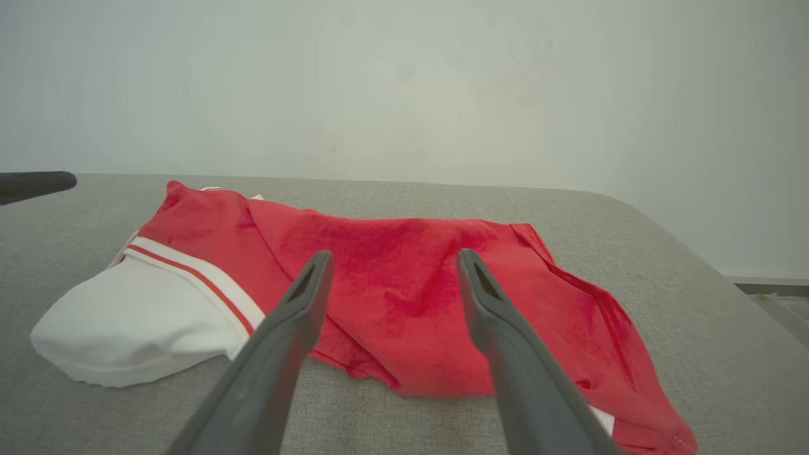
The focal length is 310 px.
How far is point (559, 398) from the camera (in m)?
0.060
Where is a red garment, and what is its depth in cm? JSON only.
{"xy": [394, 339], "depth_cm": 18.7}
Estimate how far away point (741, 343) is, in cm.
23.7
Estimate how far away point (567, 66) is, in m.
0.554
